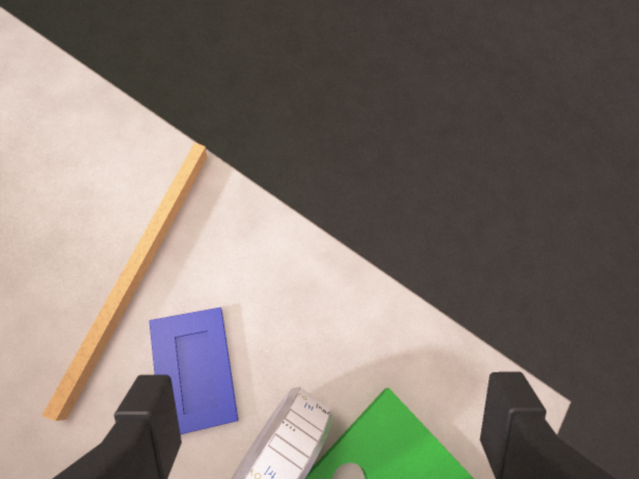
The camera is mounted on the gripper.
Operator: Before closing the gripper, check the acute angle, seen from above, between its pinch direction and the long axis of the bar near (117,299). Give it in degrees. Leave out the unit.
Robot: 70
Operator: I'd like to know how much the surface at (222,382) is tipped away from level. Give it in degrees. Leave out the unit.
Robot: 0
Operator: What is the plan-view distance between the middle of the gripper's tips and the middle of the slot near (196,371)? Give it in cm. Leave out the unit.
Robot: 7.2
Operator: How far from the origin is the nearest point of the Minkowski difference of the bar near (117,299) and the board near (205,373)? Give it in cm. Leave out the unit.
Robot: 2.3
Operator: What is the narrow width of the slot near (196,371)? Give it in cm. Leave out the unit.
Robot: 2.6
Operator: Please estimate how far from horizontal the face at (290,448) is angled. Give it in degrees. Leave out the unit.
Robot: 10
